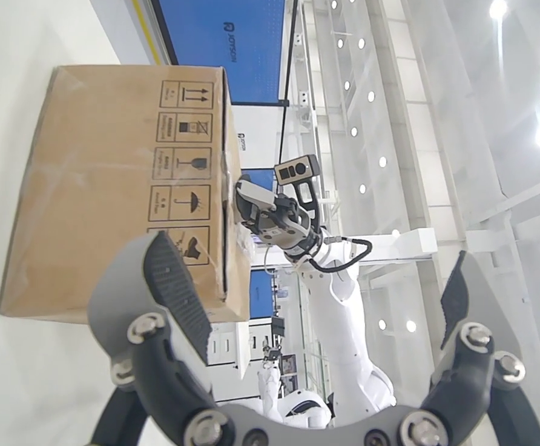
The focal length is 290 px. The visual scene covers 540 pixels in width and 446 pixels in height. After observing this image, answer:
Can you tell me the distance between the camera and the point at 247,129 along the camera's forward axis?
141.20 inches

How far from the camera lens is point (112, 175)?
264mm

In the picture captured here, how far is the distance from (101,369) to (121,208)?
227 mm

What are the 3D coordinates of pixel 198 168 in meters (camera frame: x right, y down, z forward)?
(-0.062, -0.047, 0.266)

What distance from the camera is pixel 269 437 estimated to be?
0.06m

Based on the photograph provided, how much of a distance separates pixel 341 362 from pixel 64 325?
40.7 centimetres

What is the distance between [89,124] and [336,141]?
712.7 cm

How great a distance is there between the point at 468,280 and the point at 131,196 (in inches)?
9.87

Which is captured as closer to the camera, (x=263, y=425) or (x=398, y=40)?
(x=263, y=425)

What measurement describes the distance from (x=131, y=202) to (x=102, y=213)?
0.02m

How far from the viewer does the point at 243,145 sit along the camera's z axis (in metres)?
3.87

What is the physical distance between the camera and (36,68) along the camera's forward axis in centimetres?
28.8

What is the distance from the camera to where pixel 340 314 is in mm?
476

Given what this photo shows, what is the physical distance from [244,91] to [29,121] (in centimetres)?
302.4

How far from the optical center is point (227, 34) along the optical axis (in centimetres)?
248.9

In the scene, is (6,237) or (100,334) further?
(6,237)

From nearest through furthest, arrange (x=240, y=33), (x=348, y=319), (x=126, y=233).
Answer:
(x=126, y=233), (x=348, y=319), (x=240, y=33)

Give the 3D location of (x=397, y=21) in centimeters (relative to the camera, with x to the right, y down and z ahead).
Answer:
(244.7, -395.3, 539.7)

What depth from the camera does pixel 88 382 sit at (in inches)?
12.97

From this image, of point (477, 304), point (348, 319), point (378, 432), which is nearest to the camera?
point (378, 432)

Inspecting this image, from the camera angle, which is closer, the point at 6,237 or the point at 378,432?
the point at 378,432

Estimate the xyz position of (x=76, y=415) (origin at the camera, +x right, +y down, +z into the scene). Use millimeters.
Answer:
(-196, 193, 300)

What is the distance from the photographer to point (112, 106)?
0.29 m
